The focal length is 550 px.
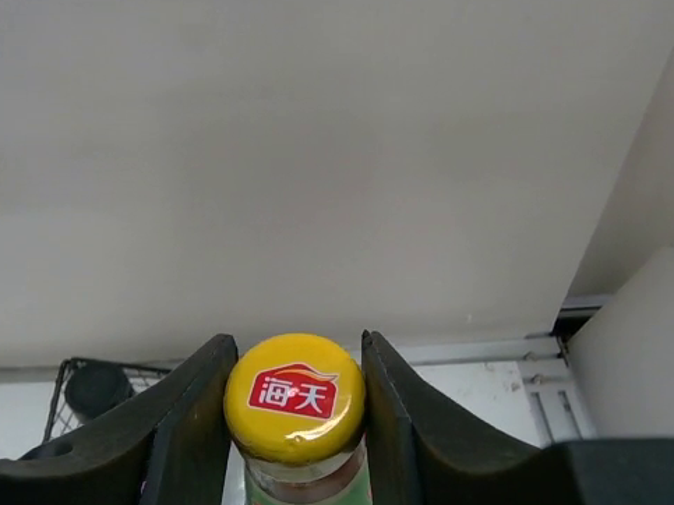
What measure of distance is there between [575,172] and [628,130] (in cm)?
5.1

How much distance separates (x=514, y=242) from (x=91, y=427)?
49.9cm

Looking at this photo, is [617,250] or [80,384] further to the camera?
[617,250]

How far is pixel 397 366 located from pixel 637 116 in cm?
41.9

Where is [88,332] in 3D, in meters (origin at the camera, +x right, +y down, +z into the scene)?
(-0.269, 0.087, 0.583)

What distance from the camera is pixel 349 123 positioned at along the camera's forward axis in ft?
1.41

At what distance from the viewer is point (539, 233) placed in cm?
53.1

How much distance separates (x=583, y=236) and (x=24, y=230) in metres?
0.52

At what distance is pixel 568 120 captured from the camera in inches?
17.44

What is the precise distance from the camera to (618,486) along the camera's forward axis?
0.03 m

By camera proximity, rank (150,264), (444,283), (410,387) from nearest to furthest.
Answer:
(410,387) < (150,264) < (444,283)

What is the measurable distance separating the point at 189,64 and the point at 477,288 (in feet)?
1.18

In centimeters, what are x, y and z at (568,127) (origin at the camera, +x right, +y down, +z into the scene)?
(18.4, -9.9, 44.7)

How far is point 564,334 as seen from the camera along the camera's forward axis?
2.189 feet

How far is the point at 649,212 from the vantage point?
0.52m

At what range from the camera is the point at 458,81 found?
412 millimetres

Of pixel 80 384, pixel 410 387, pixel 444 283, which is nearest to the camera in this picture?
pixel 410 387

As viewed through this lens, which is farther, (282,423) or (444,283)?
(444,283)

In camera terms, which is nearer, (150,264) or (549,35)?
(549,35)

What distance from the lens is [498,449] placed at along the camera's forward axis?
72 millimetres

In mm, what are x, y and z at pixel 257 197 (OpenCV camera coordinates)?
(-68, -47, 473)

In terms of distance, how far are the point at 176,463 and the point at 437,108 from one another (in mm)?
386

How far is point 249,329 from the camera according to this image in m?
0.60
